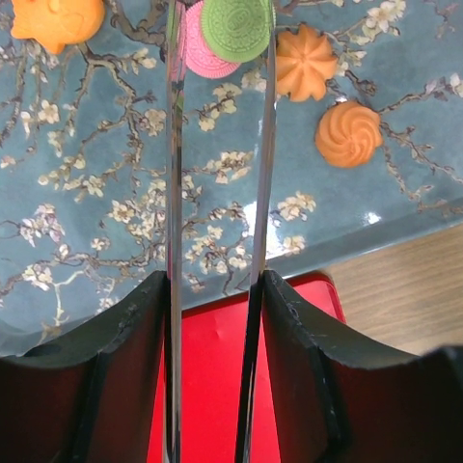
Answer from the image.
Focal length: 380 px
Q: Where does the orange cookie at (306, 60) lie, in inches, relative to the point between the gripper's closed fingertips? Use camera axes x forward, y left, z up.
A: (2.9, -2.1, 4.8)
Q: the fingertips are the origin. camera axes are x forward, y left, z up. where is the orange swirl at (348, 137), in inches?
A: (3.4, -3.3, 3.1)
